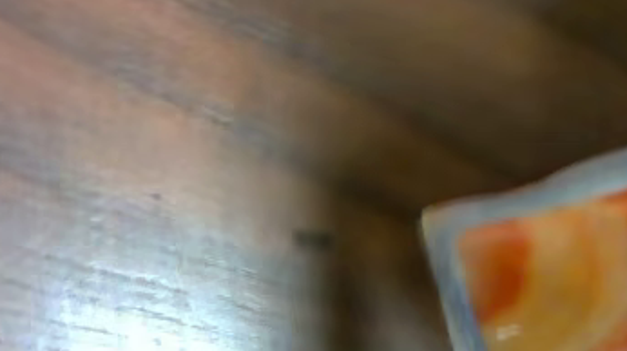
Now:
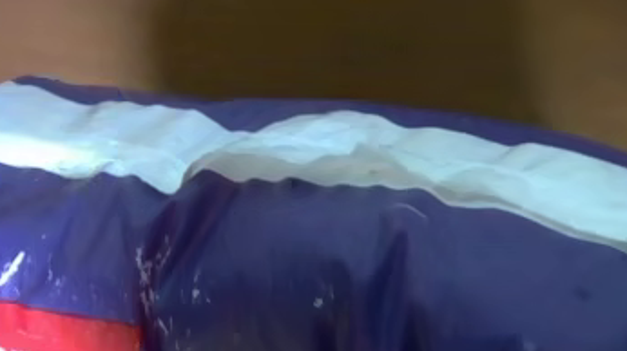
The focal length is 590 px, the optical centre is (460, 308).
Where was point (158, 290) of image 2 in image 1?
moved
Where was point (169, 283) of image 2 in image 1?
moved
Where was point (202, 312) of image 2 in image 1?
moved
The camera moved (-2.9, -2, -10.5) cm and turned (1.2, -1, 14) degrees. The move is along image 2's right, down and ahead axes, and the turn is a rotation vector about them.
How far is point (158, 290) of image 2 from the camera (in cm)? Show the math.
Same point in image 1: it moved, so can't triangulate
Estimated depth: about 9.3 cm
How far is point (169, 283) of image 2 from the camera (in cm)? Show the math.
Same point in image 1: it moved, so can't triangulate
Estimated depth: about 9.3 cm
